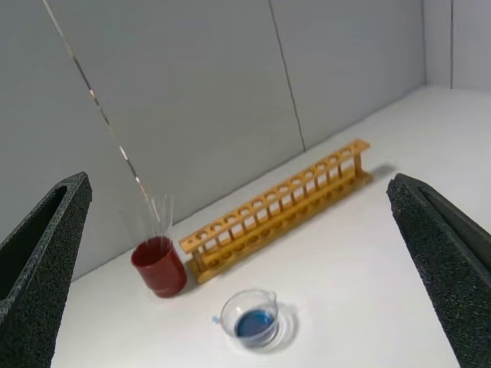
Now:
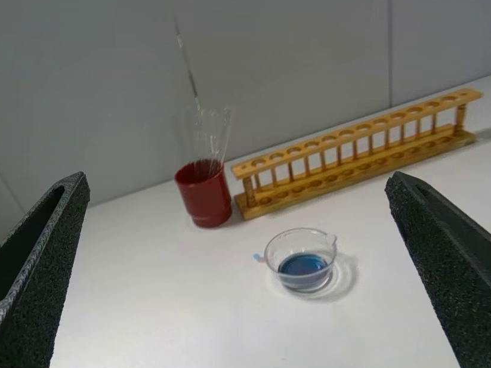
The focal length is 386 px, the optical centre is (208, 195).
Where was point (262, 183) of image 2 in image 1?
[208, 247]
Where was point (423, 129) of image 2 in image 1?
[332, 176]
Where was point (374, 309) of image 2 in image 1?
[315, 351]
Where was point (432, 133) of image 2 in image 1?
[340, 177]
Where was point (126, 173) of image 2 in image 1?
[84, 254]
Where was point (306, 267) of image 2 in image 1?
[257, 323]
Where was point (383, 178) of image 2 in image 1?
[307, 225]
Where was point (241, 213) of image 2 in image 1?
[195, 278]
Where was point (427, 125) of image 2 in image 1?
[334, 173]
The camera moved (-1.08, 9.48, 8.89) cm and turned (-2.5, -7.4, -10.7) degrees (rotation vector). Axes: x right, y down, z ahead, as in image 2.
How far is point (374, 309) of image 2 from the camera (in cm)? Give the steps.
In image 1: (315, 351)
Lens distortion: small
Corrected for the turn = (315, 351) rotated by (2.5, 7.4, 10.7) degrees = (338, 360)
Parallax in y = 360 - 309 = 51 px
Pixels from centre = 360 - 195 = 165 px
Depth = (focal length * move down - pixels from centre * move ahead) / parallax = (386 * 9.48 - 165 * 8.89) / 51 = (3659.28 - 1466.85) / 51 = 2192.43 / 51 = 43.0 cm
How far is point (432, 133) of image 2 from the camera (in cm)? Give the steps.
In image 1: (340, 177)
Lens distortion: small
Corrected for the turn = (340, 177) rotated by (2.5, 7.4, 10.7) degrees = (401, 190)
Parallax in y = 190 - 133 = 57 px
Pixels from centre = 190 - 195 = -5 px
Depth = (focal length * move down - pixels from centre * move ahead) / parallax = (386 * 9.48 - (-5) * 8.89) / 57 = (3659.28 - (-44.45)) / 57 = 3703.73 / 57 = 65.0 cm
